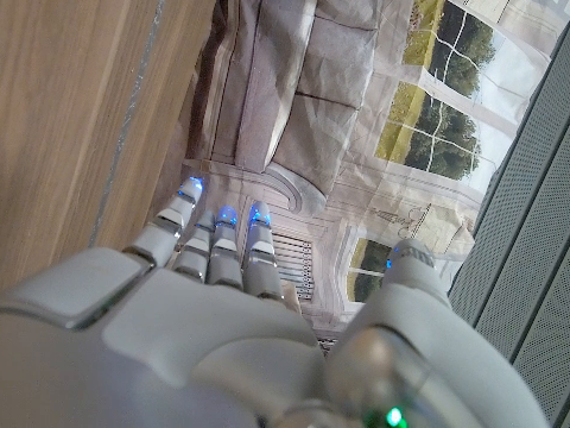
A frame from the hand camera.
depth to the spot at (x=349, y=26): 0.640 m.
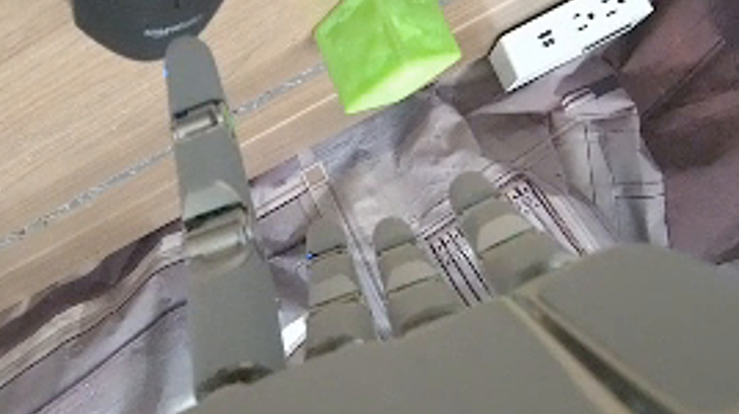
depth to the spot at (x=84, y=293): 0.726 m.
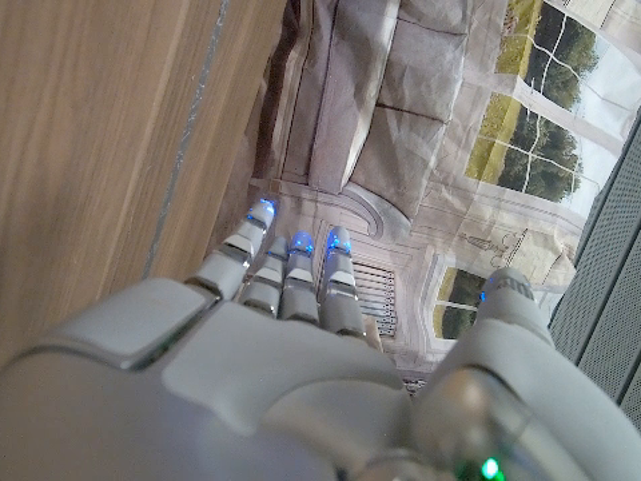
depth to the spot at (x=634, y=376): 1.040 m.
